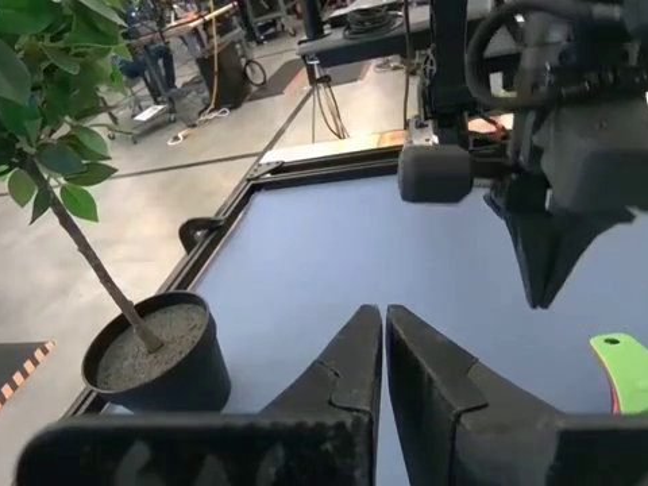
Verify: the mat located at 299,284 has smaller depth from the camera than point 559,332. no
Camera-to-point 374,142 range? Measure in cm. Roughly is fine. ~90 cm
please estimate depth for point 91,31
Measure in cm. Roughly is fine. ~27 cm
Say how much deeper point 303,247 sits than point 393,282. Measure in cm. Roughly is fine. ~12 cm
If I'm looking through this camera, how far away is point 145,235? Measure in cm. Roughly is fine. ~333 cm
